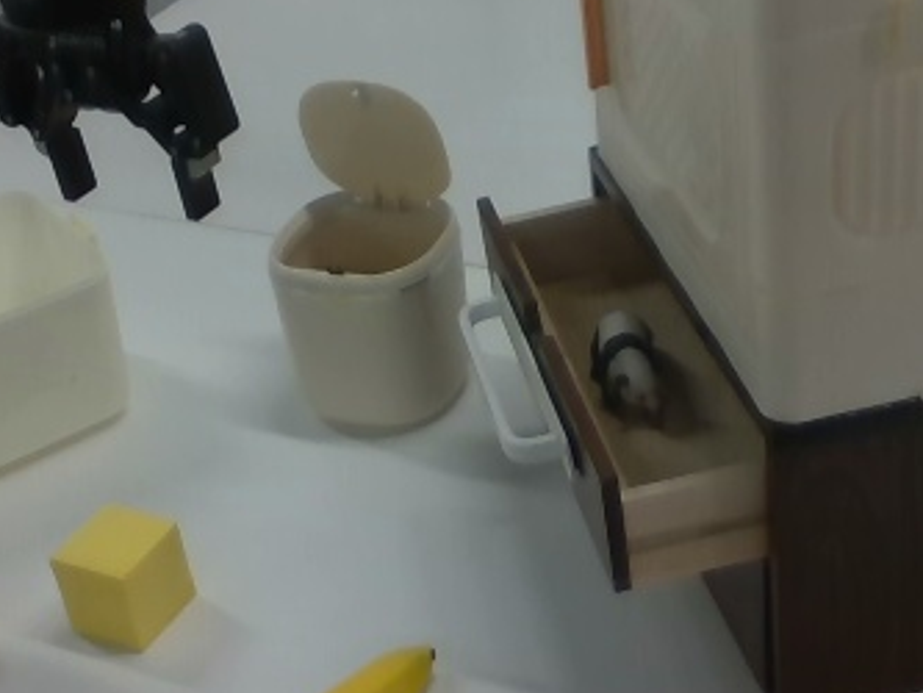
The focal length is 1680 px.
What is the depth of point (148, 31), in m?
0.852
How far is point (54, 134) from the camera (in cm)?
92.1
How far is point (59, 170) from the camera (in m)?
0.928
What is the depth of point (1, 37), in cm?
89.5
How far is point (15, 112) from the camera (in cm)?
91.8
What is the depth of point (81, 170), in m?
0.941
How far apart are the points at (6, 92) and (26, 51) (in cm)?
2.8
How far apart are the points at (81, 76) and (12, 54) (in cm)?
5.3
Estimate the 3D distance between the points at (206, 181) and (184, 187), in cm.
1.2
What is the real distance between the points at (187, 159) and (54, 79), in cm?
8.1
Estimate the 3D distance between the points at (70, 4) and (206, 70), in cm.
7.3
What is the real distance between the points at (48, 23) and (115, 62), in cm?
4.0
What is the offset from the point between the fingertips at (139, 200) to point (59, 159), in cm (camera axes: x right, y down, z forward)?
-4.5, -2.3, 0.4
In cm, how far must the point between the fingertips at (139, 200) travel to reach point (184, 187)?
5.4
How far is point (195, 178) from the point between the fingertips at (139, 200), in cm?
5.9
